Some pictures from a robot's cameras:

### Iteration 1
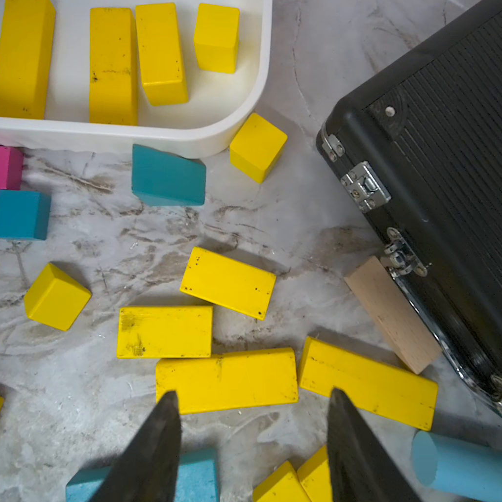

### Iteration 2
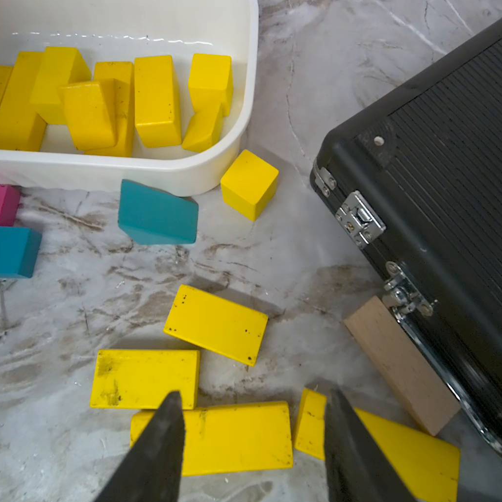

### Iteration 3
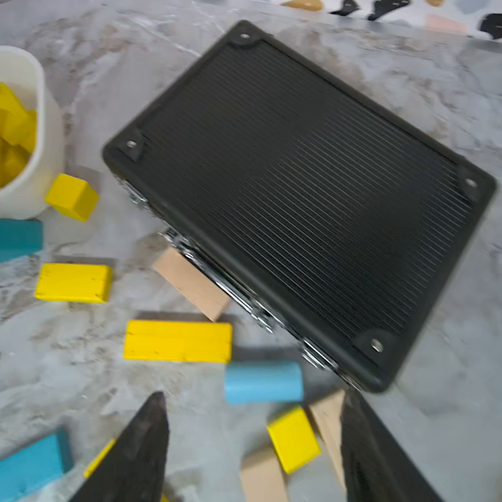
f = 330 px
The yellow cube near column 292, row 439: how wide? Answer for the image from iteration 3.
Just about 3.1 centimeters.

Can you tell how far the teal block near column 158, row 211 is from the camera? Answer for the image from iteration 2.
21.9 centimeters.

